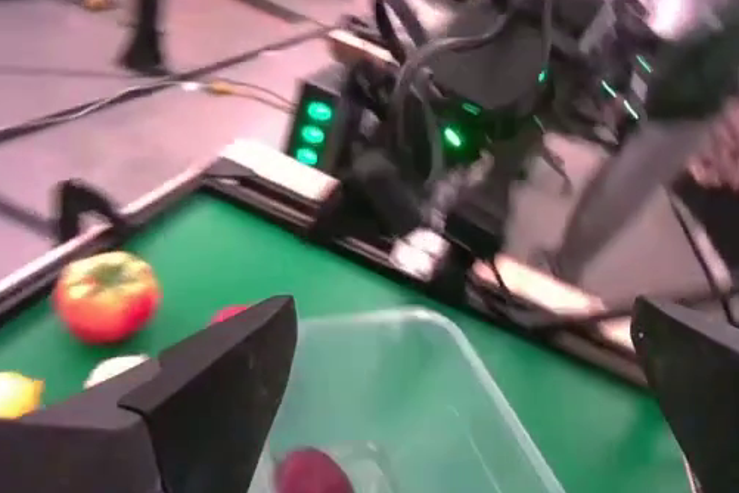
**I'm trying to figure out the layout here. Is the dark red round apple at pixel (310, 476) on the left or the right of the lemon at pixel (5, 394) in the photo?**
Right.

**Against the dark red round apple at pixel (310, 476), is the lemon at pixel (5, 394) down or up in the picture?**
Up.

**Would a 9 inches forward shift leave the gripper's fingertips beyond the lemon at pixel (5, 394)? True or false?**
True.

